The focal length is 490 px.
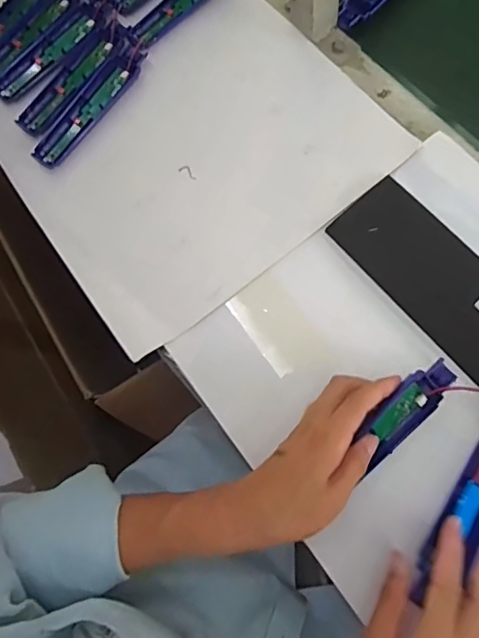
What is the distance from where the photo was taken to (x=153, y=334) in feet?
1.525

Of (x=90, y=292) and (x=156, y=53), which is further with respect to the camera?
(x=156, y=53)

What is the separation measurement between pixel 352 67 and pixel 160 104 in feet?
0.744

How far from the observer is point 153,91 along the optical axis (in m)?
0.531

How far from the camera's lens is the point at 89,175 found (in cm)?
52.4

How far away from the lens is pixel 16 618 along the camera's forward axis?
33.7 cm

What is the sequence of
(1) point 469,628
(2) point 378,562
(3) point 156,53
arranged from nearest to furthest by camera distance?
(1) point 469,628, (2) point 378,562, (3) point 156,53

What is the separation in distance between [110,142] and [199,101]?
0.107 meters

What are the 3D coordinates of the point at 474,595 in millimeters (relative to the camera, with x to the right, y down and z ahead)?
(171, 195, 375)

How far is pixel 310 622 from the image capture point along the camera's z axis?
553mm

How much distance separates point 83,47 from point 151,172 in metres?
0.191

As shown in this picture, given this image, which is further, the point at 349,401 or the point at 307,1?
the point at 307,1

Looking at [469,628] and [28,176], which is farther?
[28,176]

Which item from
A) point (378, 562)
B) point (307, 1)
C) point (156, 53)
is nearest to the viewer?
point (378, 562)

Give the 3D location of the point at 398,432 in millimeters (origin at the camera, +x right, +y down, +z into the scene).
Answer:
(136, 92, 424)

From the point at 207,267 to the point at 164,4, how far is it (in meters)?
0.350

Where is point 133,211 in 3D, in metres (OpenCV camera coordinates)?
(-0.109, -0.115, 0.507)

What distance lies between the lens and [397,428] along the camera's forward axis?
0.424 metres

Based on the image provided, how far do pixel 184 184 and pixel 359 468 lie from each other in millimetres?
321

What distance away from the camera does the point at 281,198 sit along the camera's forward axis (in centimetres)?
49.2

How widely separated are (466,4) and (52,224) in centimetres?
57.3

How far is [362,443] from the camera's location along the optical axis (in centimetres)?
41.0

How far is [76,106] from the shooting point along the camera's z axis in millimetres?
533
